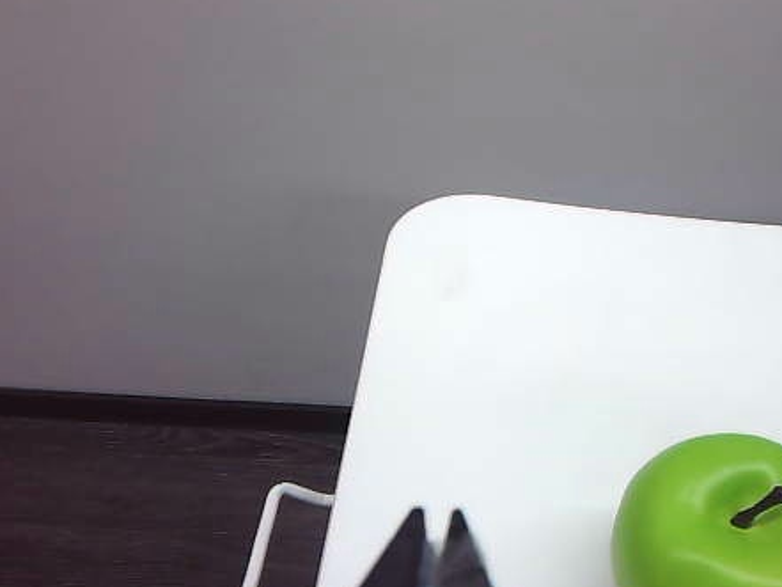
### What forward distance along the approach axis separates the fingertips from the apple located at x=735, y=540 (centimeters)? Number only.
10

### How far do the fingertips need to slide left or right to match up with the apple located at x=735, y=540 (centimeters)?
right 8

